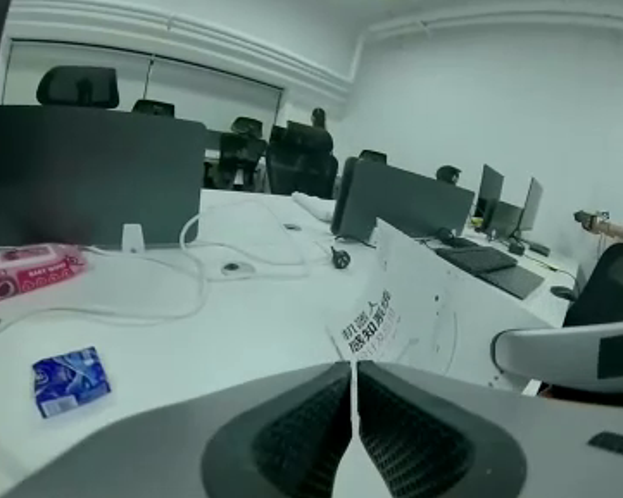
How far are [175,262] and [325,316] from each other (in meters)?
0.29

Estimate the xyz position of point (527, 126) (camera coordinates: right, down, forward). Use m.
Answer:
(1.948, -1.132, 1.759)

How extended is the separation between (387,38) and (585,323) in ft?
13.28

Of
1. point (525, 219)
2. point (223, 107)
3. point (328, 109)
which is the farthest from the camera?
point (328, 109)

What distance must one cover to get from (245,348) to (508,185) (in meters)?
2.61

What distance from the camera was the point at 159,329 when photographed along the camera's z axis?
310mm

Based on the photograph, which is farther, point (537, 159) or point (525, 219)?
point (537, 159)

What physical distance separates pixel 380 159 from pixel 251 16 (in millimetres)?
2218

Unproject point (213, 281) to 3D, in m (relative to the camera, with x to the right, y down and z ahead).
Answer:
(-0.169, 0.056, 0.443)

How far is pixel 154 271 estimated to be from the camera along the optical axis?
1.410 feet

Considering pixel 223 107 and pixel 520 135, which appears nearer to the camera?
pixel 520 135

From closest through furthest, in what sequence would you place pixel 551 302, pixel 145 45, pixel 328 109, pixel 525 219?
pixel 551 302 < pixel 525 219 < pixel 145 45 < pixel 328 109

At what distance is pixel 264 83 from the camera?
3277 millimetres

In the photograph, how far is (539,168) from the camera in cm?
172.0

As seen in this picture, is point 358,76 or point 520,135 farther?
point 358,76

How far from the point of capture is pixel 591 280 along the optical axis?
53.0 centimetres

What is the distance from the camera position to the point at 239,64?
2805 millimetres

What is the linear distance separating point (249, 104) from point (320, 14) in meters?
1.51

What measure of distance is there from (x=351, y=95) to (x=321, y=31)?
1.05 m

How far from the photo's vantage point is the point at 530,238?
6.006 feet

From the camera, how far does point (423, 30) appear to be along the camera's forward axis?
91.54 inches

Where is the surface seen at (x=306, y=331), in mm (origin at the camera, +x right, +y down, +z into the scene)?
(-9, 119, 369)

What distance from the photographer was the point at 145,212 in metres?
0.46
